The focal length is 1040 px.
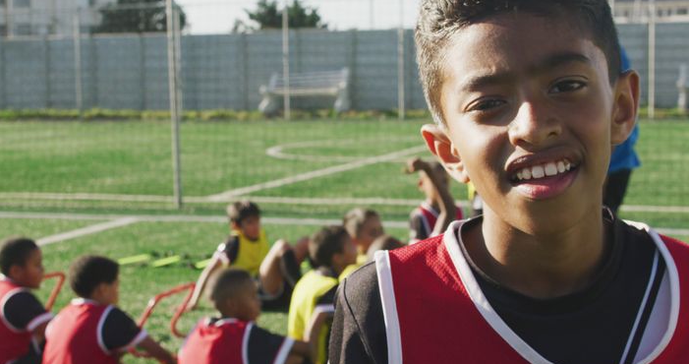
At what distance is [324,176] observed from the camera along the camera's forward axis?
15313mm

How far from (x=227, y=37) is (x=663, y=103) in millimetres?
13389

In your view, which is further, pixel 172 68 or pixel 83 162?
pixel 83 162

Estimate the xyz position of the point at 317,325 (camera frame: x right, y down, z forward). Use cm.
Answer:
(-13, 70, 509)

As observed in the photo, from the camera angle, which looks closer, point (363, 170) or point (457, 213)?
point (457, 213)

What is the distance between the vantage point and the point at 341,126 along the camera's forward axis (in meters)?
27.0

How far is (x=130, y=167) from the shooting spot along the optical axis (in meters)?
16.9

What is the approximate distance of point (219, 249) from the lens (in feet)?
24.1

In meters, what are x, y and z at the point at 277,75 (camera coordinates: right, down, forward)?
(-2.08, -3.32, 32.47)

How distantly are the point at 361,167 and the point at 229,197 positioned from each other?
12.0ft

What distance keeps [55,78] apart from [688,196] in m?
26.0

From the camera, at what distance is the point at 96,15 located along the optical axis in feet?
122

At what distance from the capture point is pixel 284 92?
31907 mm

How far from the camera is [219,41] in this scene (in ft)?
108

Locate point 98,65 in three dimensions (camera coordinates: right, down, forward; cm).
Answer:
(-792, -375, 3379)

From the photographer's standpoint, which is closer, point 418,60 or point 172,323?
point 418,60

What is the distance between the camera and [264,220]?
11.2m

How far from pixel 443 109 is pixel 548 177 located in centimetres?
23

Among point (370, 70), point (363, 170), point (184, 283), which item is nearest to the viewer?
point (184, 283)

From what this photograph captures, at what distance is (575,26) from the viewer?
1.48 meters

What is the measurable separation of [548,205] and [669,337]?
9.9 inches

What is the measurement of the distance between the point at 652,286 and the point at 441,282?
304 mm

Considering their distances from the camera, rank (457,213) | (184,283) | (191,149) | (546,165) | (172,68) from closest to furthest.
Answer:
(546,165) → (457,213) → (184,283) → (172,68) → (191,149)
